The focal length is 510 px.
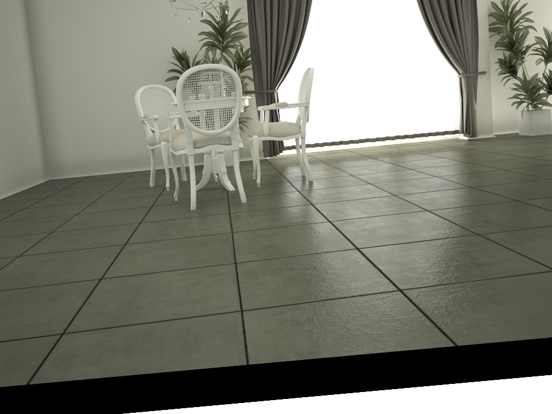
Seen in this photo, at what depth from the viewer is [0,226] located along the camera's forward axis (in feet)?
12.7

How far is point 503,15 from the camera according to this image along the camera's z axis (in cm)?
708

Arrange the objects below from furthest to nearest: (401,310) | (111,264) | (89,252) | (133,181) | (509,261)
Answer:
1. (133,181)
2. (89,252)
3. (111,264)
4. (509,261)
5. (401,310)

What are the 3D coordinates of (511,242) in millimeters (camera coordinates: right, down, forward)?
(1080, 163, 2367)

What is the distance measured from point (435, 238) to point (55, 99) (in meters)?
5.85

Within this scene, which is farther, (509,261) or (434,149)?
(434,149)

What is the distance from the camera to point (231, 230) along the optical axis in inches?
122

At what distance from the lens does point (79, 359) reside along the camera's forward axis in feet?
5.26

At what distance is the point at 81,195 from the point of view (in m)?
5.14

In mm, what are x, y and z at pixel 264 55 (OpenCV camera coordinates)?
(-156, -2036, 6717)

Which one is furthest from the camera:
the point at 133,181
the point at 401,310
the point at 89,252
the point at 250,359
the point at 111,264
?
the point at 133,181

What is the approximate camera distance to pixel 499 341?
1.48 metres

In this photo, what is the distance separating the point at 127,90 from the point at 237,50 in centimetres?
164

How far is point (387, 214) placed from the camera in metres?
3.15

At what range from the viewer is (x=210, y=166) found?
475cm

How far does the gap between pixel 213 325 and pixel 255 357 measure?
0.95ft

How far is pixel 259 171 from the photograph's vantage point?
464cm

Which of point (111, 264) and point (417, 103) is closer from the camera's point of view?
point (111, 264)

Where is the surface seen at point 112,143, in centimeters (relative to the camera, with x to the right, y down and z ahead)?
(-224, -87, 695)

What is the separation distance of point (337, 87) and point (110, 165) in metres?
3.35

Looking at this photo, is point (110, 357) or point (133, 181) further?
point (133, 181)

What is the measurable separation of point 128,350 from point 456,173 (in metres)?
3.53

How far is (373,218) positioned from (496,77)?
5.78 m
